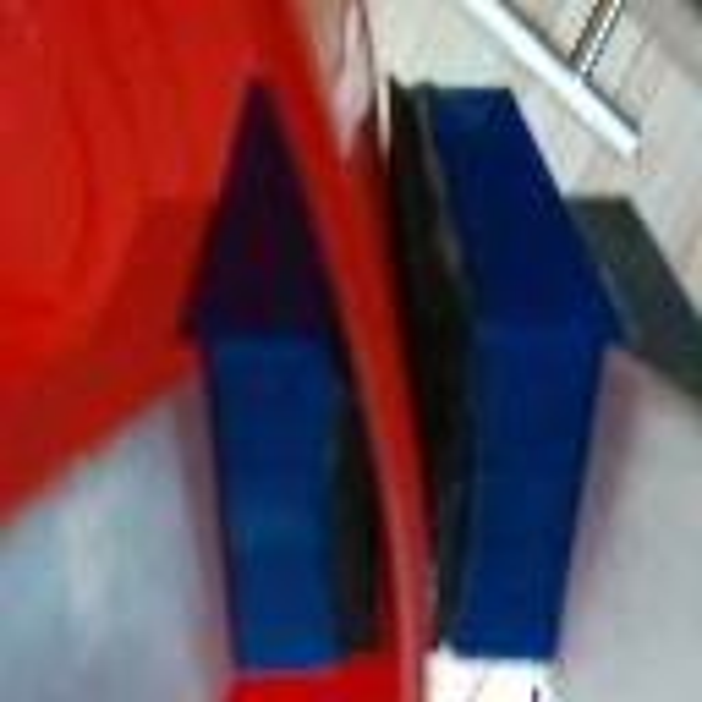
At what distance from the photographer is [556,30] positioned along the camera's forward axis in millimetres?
565

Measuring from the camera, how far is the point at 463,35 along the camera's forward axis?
1.844ft

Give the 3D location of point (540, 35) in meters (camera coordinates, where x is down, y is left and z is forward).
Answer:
(-0.192, -0.154, 0.559)

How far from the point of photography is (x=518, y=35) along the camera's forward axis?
560 millimetres

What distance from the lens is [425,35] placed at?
0.562 meters

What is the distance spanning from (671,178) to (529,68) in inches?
6.04

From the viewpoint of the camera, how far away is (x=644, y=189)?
2.001 feet

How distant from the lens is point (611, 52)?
574mm

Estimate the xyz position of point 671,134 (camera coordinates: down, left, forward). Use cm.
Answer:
(-14.0, -27.8, 59.5)

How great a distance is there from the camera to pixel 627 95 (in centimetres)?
58.5

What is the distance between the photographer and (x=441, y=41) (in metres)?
0.564

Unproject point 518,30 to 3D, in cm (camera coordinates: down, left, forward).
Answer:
(-19.5, -13.6, 55.8)

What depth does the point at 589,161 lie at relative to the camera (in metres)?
0.602
